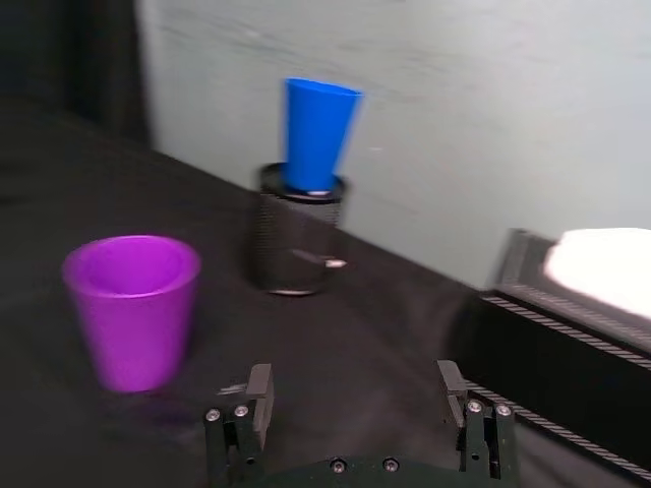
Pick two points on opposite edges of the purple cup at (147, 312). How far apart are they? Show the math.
Actual size: about 9.2 cm
Opposite edges: (120, 236), (170, 377)
Size in the image = sqrt((170 - 120)^2 + (377 - 236)^2) = 150 px
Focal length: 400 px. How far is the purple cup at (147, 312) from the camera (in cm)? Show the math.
Depth = focal length * actual size / size in the image = 400 * 9.2 / 150 = 24.5 cm
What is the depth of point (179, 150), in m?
1.024
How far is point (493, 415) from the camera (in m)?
0.136
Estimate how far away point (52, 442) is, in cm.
20.8
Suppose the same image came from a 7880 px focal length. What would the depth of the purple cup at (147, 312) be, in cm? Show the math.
Depth = focal length * actual size / size in the image = 7880 * 9.2 / 150 = 483.3 cm
